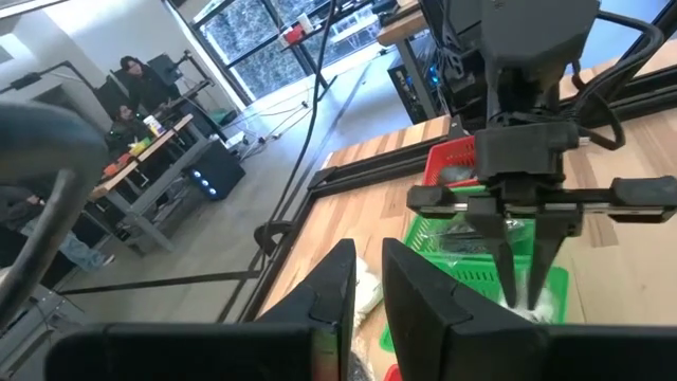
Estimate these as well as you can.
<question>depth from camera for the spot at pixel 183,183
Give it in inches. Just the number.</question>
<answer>150.3</answer>
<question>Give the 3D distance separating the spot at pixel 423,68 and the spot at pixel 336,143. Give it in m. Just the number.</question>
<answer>1.444</answer>
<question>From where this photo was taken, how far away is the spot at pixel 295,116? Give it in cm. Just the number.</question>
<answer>454.2</answer>
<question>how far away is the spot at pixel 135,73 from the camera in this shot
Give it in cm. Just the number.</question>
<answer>362.8</answer>
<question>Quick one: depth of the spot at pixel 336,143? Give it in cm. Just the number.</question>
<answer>321.4</answer>
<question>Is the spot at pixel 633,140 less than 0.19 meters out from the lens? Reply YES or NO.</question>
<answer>NO</answer>
